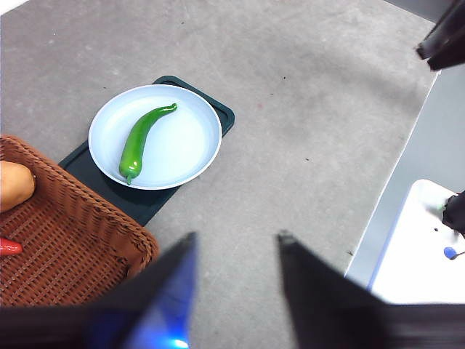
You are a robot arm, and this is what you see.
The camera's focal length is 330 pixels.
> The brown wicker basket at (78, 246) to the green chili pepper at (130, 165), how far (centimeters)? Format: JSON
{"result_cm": 12.6}
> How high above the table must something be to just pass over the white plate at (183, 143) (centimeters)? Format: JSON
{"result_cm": 2.4}
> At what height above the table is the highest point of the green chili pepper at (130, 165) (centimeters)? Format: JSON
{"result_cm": 3.4}
